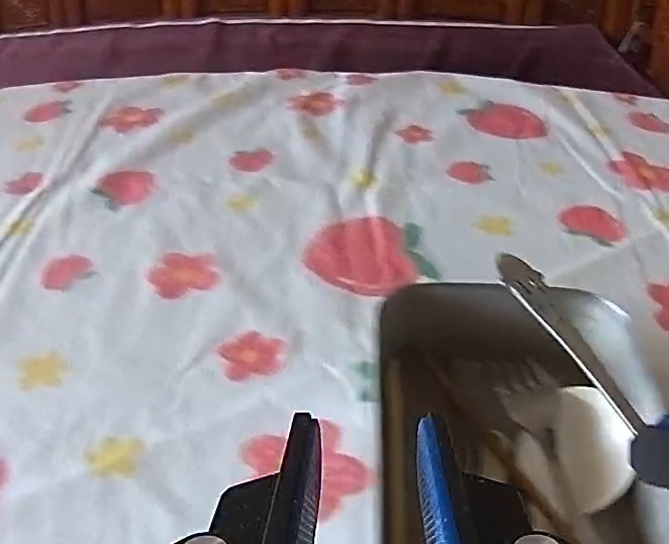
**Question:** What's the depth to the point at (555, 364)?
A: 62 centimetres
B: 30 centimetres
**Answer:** B

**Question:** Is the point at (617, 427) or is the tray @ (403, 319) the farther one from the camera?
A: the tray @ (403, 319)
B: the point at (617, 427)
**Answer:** A

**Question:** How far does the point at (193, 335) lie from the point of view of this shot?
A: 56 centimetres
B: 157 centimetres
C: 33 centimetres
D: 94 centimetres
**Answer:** C

